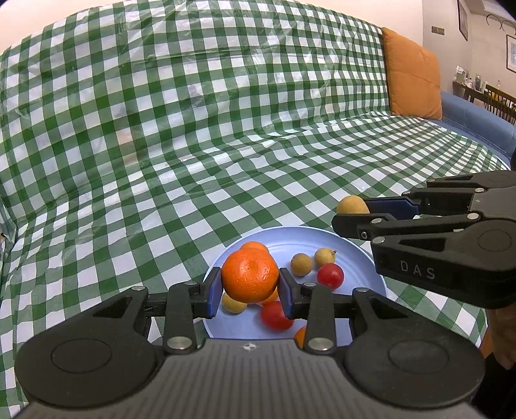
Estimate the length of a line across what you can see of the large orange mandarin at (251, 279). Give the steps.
Actual size ~ 3.6 cm
Endpoints: (235, 251), (264, 300)
Size in pixels = sqrt((264 - 235)**2 + (300 - 251)**2) = 57 px
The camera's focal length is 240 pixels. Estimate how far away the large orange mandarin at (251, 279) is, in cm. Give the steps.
Depth = focal length * actual size / size in pixels = 240 * 3.6 / 57 = 15.2 cm
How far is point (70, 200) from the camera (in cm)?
42.0
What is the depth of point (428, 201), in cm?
14.3
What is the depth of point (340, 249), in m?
0.290
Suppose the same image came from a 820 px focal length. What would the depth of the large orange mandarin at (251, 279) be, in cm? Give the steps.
Depth = focal length * actual size / size in pixels = 820 * 3.6 / 57 = 51.8 cm
